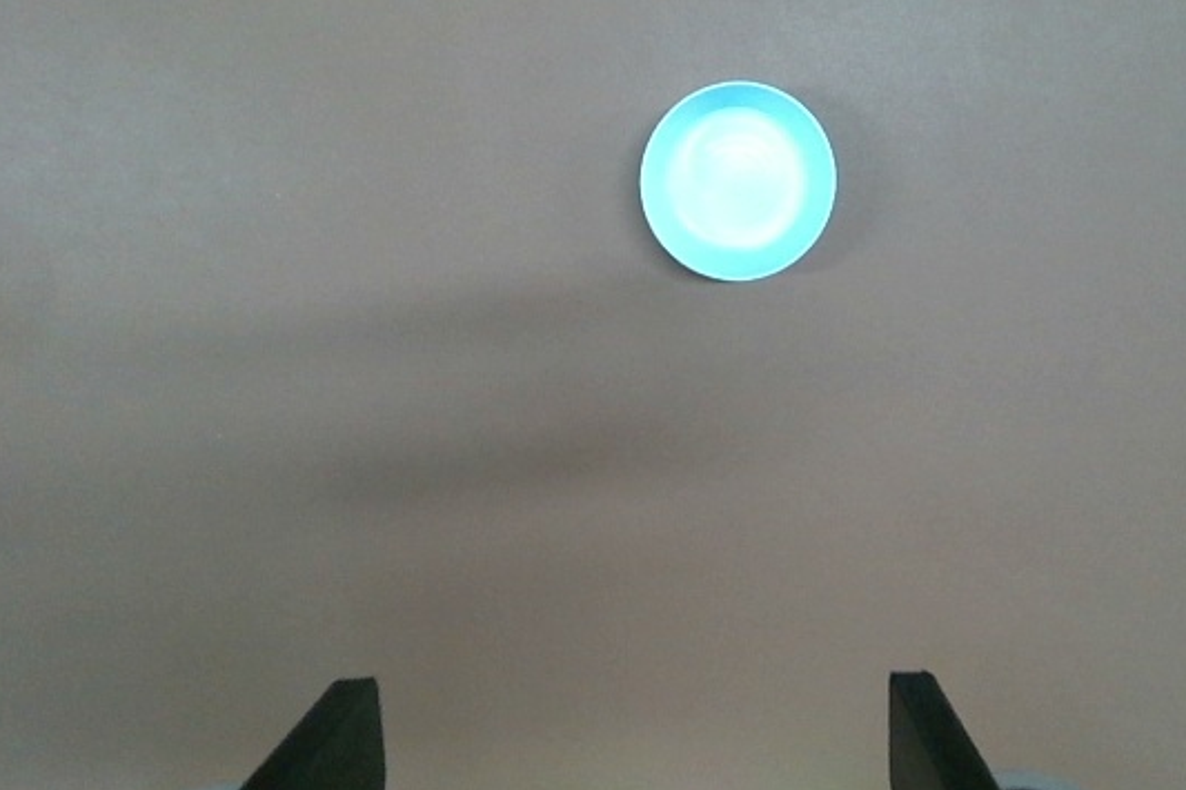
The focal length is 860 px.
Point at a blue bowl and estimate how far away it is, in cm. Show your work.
Location: (737, 181)
Opposite edges: (666, 253), (808, 111)
Apparent size = √((808 - 666)² + (253 - 111)²) = 201 px
True size ≈ 12.7 cm
Distance from the camera = focal length × true size / apparent size = 860 × 12.7 / 201 = 54.3 cm
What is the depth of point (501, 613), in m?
0.653
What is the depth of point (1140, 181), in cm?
55.9
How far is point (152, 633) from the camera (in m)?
0.667
